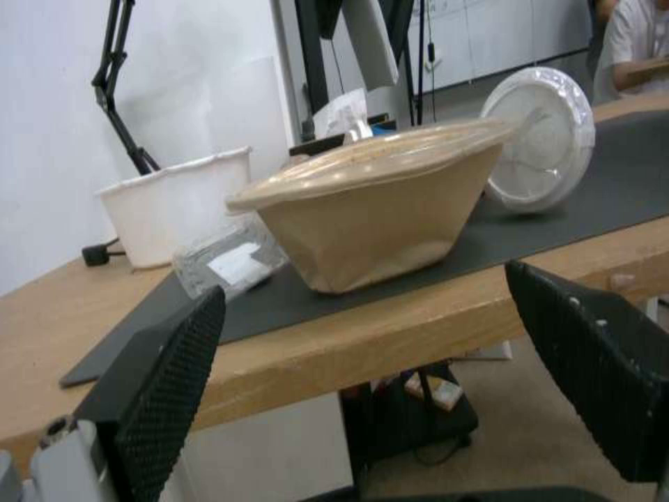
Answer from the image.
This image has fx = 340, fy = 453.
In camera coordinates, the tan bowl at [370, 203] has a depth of 19.2 cm.
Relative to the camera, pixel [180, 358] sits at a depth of 9.1 cm.
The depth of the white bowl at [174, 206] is 43.2 cm.
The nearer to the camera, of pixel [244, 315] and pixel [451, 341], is pixel [451, 341].
